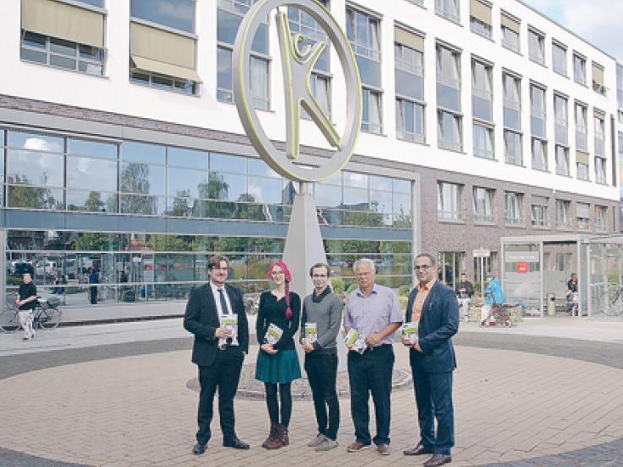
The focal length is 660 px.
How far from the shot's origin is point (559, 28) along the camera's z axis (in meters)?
43.9

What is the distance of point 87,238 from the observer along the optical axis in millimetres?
19640

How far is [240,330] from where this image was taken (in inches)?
237

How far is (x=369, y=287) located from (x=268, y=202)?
19560mm

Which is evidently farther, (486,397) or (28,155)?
(28,155)

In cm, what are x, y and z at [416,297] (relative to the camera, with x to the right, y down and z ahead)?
(92, 56, 585)

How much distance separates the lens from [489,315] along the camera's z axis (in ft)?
62.5

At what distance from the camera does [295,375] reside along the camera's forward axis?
5.98 m

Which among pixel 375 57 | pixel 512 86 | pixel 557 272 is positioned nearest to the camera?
pixel 557 272

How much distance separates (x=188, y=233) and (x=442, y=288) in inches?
689

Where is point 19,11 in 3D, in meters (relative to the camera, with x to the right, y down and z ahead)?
(-8.24, -6.27, 18.35)

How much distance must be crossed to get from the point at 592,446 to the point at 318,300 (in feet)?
9.35

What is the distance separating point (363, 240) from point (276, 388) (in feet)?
76.7

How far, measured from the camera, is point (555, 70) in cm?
4350

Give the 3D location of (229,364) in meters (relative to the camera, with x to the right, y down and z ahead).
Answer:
(-0.74, 1.19, 5.93)

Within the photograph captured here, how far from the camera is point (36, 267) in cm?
1844

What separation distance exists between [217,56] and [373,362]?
1953 centimetres

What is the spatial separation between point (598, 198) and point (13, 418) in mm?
47007

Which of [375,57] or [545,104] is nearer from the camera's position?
[375,57]

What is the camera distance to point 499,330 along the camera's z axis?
1798 centimetres

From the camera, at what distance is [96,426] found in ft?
22.9

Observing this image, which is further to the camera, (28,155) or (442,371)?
(28,155)

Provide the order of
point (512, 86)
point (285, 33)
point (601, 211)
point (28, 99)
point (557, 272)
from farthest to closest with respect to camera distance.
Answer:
point (601, 211)
point (512, 86)
point (557, 272)
point (28, 99)
point (285, 33)
